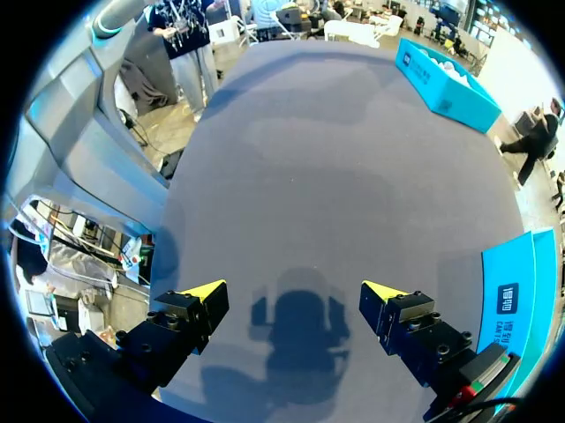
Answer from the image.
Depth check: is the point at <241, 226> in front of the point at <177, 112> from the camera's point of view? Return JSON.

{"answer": true}

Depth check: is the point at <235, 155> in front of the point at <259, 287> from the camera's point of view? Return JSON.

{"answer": false}

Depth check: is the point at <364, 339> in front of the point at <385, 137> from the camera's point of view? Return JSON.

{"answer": true}

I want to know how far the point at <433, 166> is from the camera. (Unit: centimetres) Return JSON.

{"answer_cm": 30.0}

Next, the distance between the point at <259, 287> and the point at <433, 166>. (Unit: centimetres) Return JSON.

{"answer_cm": 40.1}

